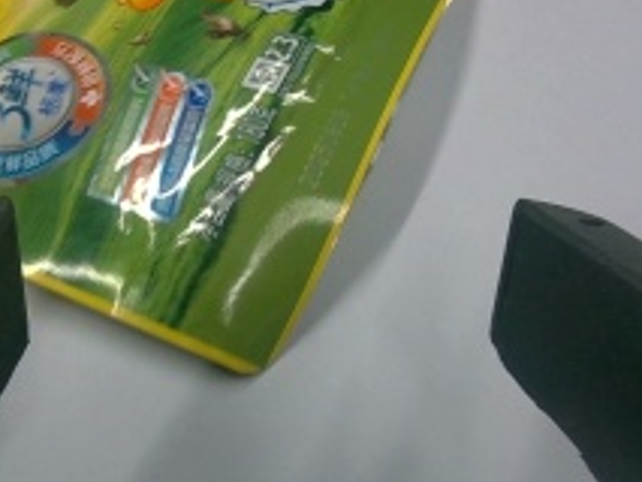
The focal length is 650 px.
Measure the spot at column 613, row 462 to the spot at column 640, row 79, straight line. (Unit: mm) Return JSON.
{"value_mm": 133}
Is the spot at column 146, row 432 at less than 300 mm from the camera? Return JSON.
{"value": true}
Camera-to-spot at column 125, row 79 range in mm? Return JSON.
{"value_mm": 146}
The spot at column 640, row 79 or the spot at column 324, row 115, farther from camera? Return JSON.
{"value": "spot at column 640, row 79"}
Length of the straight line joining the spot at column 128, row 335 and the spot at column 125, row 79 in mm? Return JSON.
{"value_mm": 59}
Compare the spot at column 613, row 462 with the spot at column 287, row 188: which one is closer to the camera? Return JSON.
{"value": "spot at column 613, row 462"}
